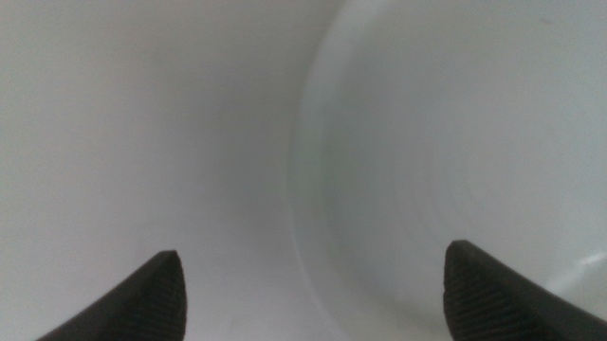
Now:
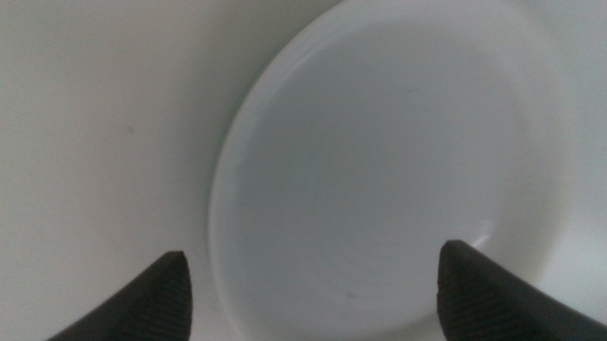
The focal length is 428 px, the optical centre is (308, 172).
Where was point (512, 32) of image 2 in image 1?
out of view
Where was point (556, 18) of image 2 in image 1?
out of view
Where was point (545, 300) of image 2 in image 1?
on the gripper
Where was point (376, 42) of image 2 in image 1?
out of view
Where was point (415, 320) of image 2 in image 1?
out of view
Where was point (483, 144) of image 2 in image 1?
out of view
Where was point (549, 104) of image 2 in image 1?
out of view
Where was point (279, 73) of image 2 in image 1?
out of view
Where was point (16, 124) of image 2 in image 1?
out of view
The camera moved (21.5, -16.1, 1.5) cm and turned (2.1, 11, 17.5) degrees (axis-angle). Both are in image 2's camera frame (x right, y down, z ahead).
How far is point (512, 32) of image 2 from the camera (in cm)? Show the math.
Same point in image 1: out of view, so can't triangulate
Depth by eye ≈ 22.8 cm
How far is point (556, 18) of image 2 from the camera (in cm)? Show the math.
Same point in image 1: out of view, so can't triangulate
Depth by eye ≈ 23.7 cm
